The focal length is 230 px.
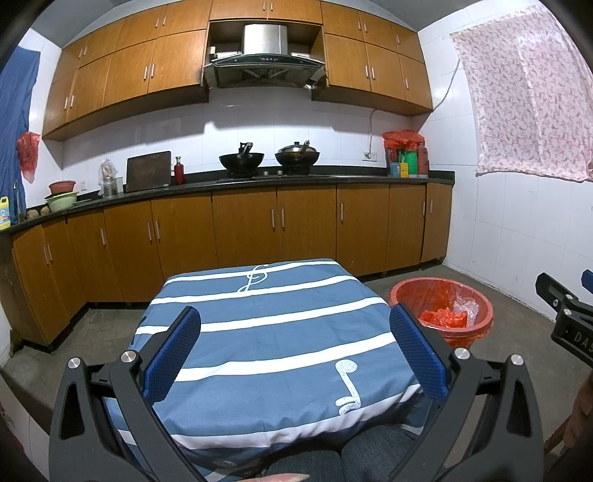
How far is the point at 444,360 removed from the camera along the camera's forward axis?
0.203 ft

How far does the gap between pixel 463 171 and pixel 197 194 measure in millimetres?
1996

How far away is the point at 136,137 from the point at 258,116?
3.461 feet

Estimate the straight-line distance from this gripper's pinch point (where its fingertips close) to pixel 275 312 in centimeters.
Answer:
36.0

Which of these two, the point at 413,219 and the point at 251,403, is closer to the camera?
the point at 251,403

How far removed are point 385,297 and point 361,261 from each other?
1.011 feet

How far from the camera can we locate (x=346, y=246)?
1.489 meters

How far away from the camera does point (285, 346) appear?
1.181 feet

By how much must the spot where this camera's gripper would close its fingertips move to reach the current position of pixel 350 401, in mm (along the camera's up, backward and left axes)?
(-177, -112, -72)

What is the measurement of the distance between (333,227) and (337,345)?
44.00 inches

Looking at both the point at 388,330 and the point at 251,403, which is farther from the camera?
the point at 388,330

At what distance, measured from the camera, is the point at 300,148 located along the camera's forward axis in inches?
56.31

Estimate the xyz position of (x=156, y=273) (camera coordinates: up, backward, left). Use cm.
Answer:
(-20.1, -121.9, 87.0)

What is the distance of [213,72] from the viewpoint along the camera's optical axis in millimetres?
1193

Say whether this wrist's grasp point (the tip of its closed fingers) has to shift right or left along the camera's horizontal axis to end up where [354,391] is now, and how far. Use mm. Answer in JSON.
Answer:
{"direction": "right", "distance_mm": 79}

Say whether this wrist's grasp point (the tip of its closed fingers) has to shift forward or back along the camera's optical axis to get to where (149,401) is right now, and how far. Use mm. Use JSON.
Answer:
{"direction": "back", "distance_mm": 78}

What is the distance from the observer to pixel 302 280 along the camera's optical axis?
2.020 ft

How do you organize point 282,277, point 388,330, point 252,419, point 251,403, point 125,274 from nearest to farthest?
point 252,419 → point 251,403 → point 388,330 → point 282,277 → point 125,274

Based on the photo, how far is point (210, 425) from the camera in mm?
197

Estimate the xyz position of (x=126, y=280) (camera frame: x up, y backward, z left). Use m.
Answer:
(-0.254, -1.173, 1.103)

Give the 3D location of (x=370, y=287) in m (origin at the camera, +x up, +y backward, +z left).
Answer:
(-0.328, -1.534, -0.526)

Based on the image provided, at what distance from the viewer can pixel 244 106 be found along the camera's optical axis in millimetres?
1592

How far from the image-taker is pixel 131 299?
120.9 cm

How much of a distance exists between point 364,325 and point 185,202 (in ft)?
3.749

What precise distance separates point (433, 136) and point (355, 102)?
806mm

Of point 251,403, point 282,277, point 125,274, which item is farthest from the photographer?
point 125,274

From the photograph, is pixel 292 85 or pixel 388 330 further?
pixel 292 85
